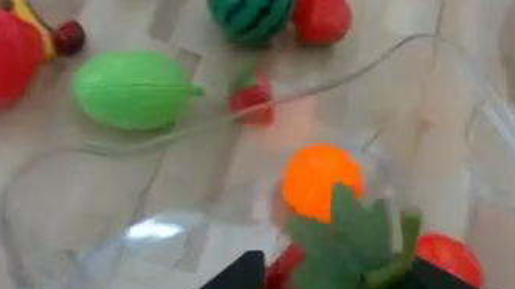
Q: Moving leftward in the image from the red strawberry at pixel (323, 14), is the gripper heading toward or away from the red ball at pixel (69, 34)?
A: toward
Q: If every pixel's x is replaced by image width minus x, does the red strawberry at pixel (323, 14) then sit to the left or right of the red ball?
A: left
